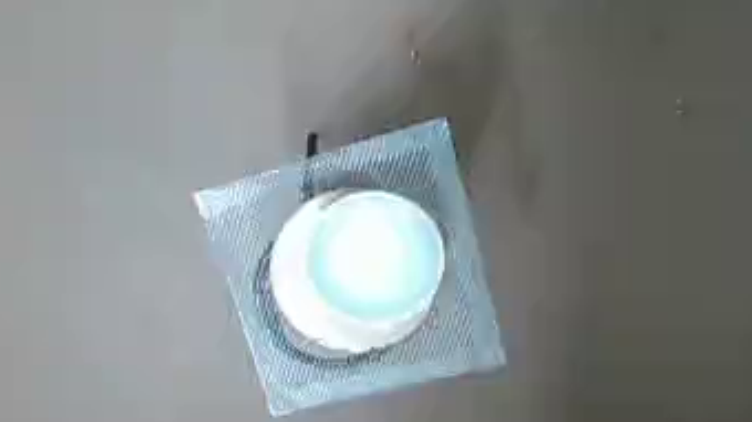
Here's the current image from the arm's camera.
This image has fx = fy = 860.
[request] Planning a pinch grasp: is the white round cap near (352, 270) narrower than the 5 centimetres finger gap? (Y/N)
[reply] N
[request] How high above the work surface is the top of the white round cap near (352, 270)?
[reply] 15.5 centimetres
